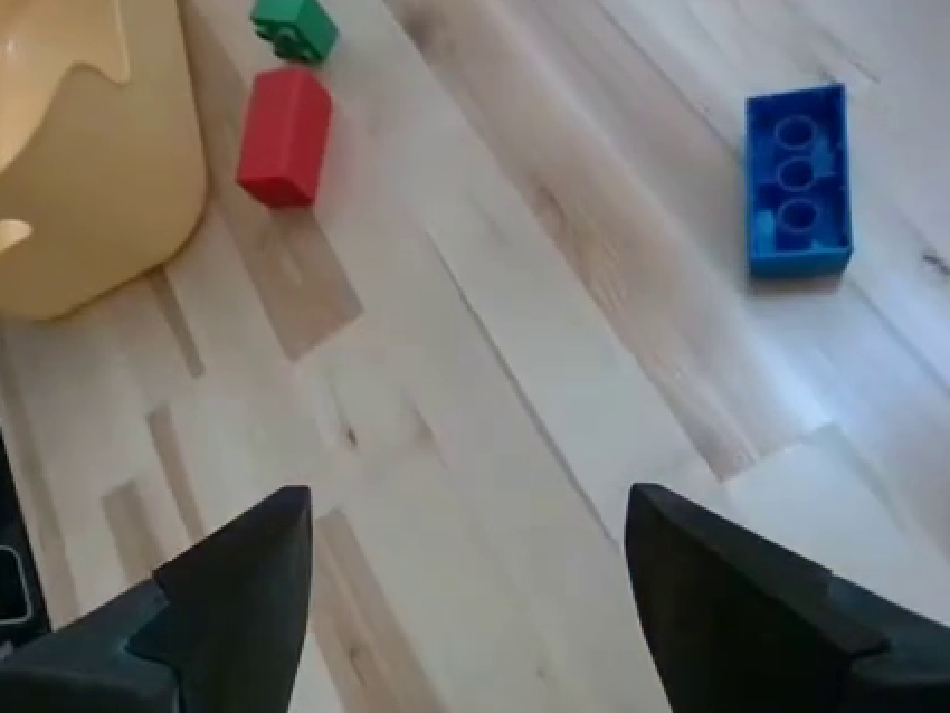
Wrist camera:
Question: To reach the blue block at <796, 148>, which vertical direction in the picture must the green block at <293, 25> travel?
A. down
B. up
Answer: A

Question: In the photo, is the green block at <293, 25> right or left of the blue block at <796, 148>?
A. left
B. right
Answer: A

